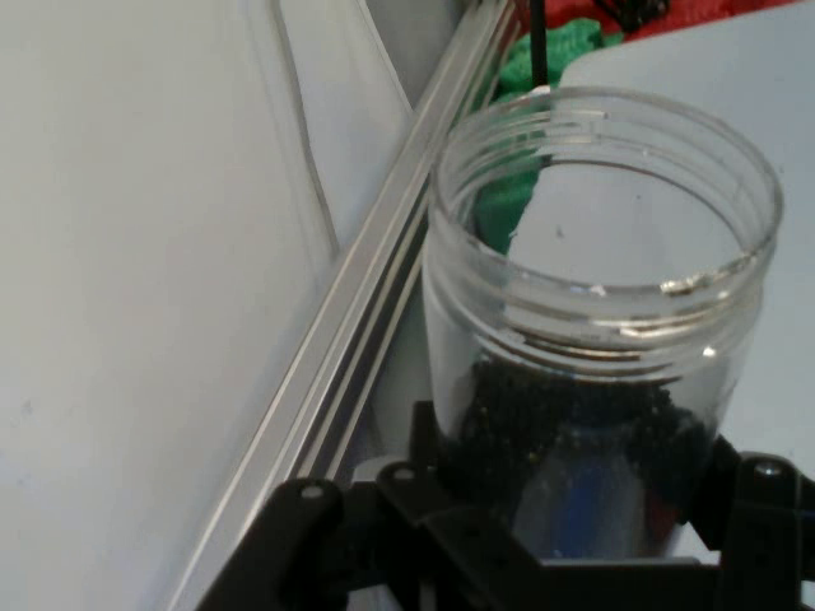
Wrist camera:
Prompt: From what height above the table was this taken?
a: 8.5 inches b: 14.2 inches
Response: b

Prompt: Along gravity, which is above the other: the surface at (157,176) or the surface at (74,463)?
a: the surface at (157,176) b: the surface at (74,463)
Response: a

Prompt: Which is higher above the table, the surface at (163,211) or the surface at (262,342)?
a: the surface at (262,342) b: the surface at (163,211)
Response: b

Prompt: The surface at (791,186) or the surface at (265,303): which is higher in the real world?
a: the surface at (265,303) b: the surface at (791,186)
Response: a

